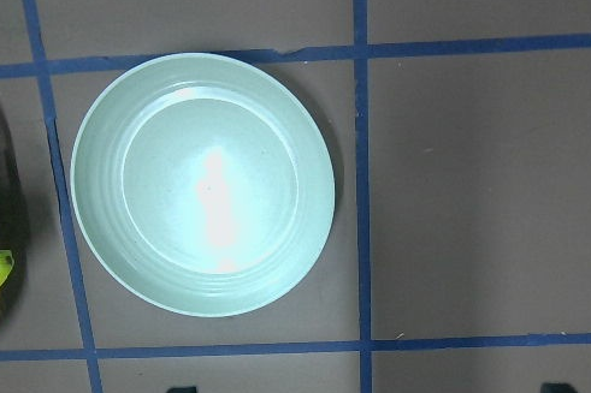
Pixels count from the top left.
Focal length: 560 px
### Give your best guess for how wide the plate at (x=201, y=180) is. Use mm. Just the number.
195

